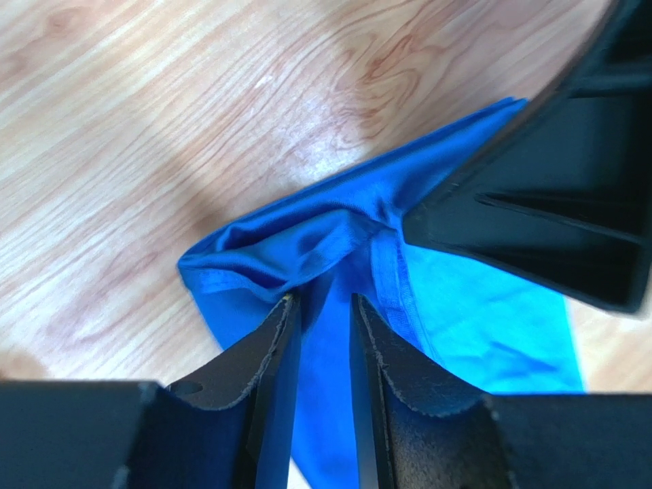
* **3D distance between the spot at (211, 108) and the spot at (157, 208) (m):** 0.042
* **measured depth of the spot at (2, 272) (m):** 0.155
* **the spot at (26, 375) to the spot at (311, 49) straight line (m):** 0.164
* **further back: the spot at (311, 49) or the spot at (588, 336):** spot at (588, 336)
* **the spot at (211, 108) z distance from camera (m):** 0.160
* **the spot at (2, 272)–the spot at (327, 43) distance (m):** 0.144
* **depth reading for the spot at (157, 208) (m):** 0.164
